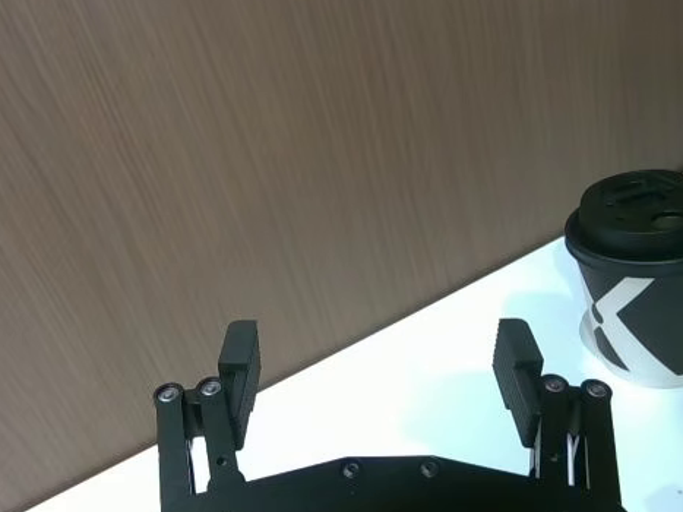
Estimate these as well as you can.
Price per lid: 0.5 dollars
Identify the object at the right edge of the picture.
It is a black and white cup with a black lid.
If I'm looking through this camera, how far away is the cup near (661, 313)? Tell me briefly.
Somewhere near 11.8 in.
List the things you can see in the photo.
A lidded black and white cup on a white surface, a brown wood-grain panel, and the black gripper.
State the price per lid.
0.5 dollars
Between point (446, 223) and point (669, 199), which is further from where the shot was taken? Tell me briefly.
Point (446, 223).
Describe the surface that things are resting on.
A plain white surface
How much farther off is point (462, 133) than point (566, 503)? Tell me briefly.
12.4 in behind.
